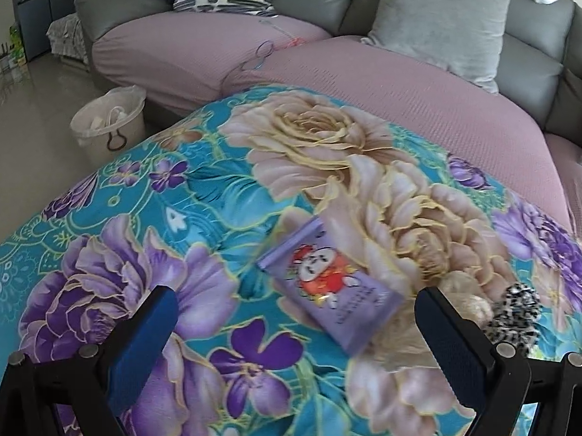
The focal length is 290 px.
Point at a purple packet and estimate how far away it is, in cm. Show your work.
Position in the image: (320, 279)
Opposite edges: (305, 310), (351, 262)
Size in the image = sqrt((351 - 305)**2 + (310 - 262)**2) = 66 px
Physical size ~ 5.0 cm
Depth = focal length * physical size / size in the image = 290 * 5.0 / 66 = 22.0 cm
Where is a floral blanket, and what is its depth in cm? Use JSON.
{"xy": [252, 402], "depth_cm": 16.2}
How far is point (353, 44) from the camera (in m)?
0.689
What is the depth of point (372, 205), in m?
0.289
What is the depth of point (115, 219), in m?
0.238
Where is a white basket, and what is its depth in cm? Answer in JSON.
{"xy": [107, 127], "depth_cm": 63.6}
